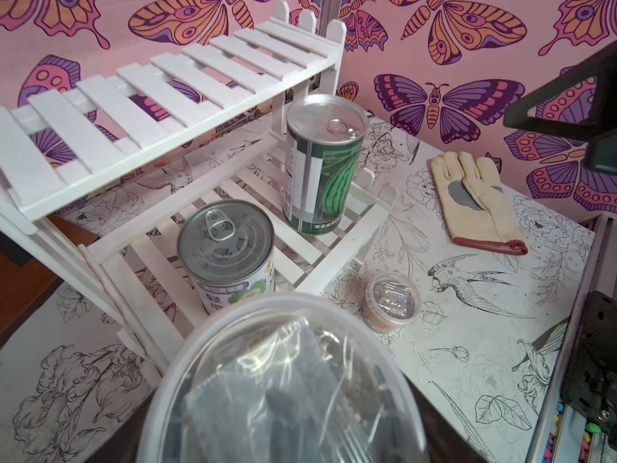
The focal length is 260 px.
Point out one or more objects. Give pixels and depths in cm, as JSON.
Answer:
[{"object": "pale glove", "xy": [470, 200], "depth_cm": 55.0}]

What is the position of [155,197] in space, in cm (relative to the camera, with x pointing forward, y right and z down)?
(47.5, -29.6, -6.2)

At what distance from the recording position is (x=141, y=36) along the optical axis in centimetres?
40.4

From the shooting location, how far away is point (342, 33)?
0.822ft

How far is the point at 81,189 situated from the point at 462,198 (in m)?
0.60

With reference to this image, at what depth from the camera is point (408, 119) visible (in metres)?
0.71

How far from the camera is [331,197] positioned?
0.26m

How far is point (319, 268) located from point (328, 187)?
0.08m

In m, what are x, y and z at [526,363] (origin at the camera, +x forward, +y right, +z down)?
(0.385, 0.297, 0.169)

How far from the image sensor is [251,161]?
1.190 feet

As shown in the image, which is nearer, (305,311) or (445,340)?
(305,311)

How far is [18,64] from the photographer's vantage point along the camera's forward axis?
0.31 m

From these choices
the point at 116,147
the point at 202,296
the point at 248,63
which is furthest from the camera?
the point at 248,63

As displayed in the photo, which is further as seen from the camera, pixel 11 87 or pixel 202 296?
pixel 11 87

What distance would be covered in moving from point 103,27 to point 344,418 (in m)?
0.55

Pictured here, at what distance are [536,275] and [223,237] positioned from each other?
528 millimetres

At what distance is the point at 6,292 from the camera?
335 millimetres

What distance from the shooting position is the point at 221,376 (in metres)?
0.07
